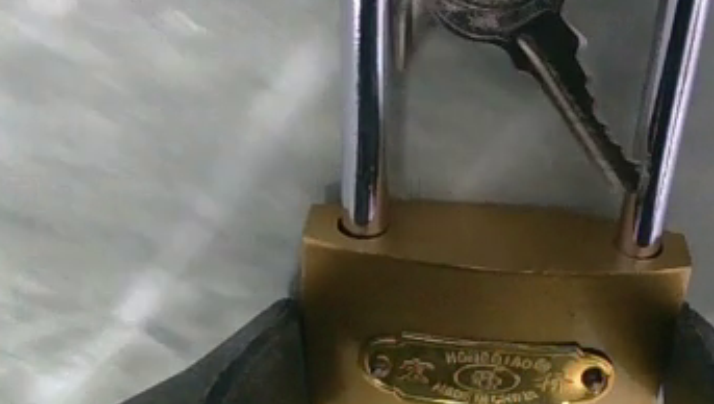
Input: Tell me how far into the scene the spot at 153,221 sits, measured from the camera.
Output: approximately 147 mm
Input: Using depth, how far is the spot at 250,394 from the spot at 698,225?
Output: approximately 74 mm
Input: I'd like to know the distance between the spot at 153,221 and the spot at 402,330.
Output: approximately 42 mm
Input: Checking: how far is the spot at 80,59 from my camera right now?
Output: approximately 131 mm
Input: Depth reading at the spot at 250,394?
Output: approximately 109 mm
